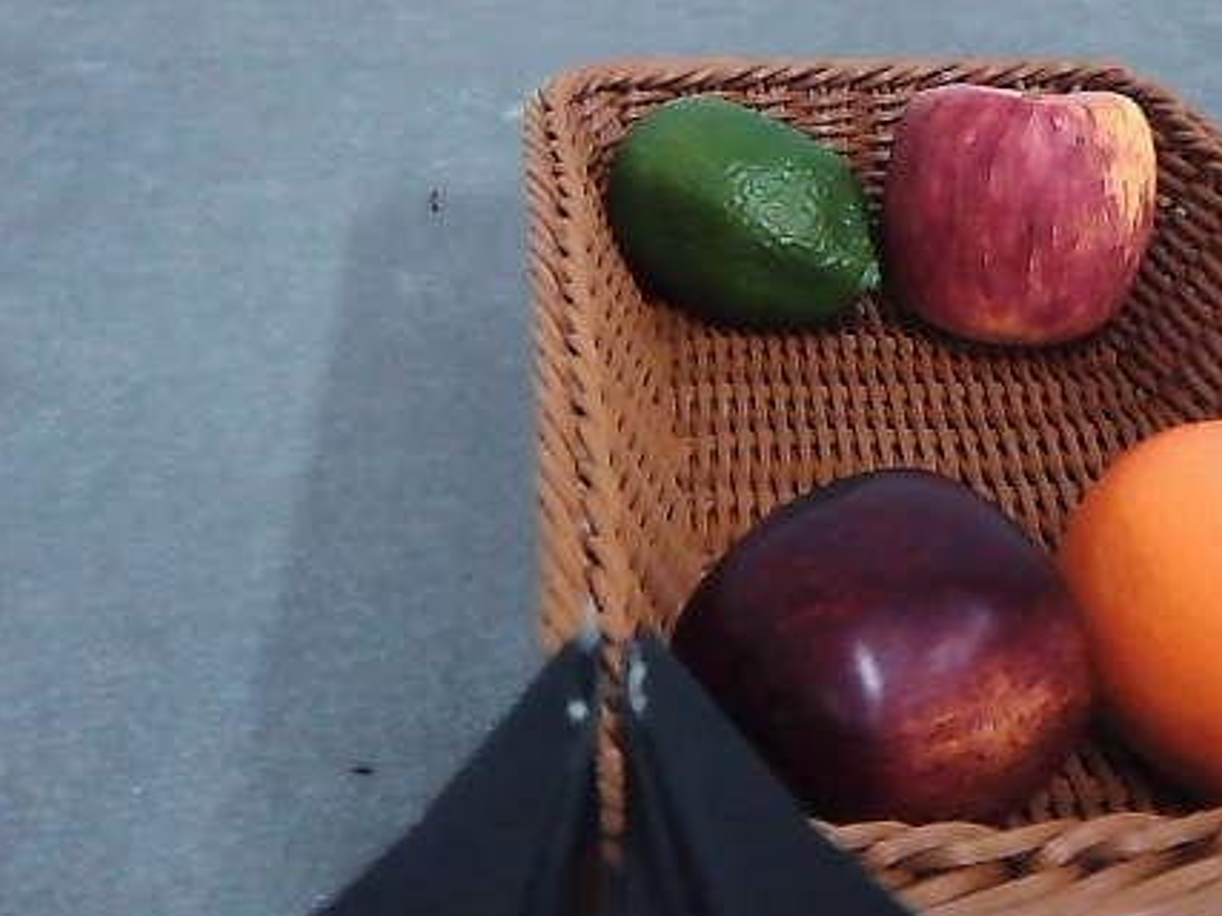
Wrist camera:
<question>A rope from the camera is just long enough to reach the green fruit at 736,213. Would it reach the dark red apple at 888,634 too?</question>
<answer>yes</answer>
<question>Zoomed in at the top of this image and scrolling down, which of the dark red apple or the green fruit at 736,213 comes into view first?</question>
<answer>the green fruit</answer>
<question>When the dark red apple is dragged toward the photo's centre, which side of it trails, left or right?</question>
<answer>right</answer>
